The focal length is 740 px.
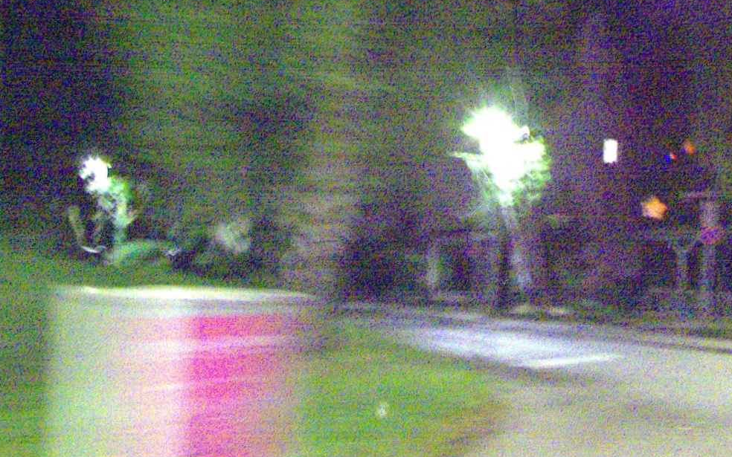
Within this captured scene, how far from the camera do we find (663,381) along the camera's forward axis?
34.5 feet

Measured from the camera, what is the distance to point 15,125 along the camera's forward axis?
12.4 m

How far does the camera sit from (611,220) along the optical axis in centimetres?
3589

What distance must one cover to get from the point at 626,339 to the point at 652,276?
13.8 meters

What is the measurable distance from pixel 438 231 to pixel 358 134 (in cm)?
2818

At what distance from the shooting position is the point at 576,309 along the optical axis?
907 inches

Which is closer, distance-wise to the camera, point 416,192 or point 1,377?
point 1,377

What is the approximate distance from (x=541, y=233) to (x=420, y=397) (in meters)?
21.8

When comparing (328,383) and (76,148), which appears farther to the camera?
(76,148)

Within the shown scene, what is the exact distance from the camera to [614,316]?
21998 millimetres

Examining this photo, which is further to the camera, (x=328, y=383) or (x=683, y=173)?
(x=683, y=173)

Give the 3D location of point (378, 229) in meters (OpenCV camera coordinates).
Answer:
(0.72, 0.05, 39.31)

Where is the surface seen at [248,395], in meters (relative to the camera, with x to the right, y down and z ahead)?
(-0.91, 1.26, 5.73)

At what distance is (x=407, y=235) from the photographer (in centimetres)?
3554

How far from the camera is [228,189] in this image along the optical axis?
621 cm

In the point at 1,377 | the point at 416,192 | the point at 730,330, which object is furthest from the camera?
the point at 730,330

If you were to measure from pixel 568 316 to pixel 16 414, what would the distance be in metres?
19.1

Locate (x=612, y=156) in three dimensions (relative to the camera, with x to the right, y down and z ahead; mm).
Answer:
(12231, -3421, 36453)

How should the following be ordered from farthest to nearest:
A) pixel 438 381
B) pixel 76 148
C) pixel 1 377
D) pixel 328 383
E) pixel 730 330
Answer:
pixel 730 330, pixel 76 148, pixel 438 381, pixel 328 383, pixel 1 377

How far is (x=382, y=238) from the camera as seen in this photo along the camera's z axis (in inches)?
1533

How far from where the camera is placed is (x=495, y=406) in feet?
23.4

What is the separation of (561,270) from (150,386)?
23.6 meters

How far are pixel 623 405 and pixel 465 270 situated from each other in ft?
85.0
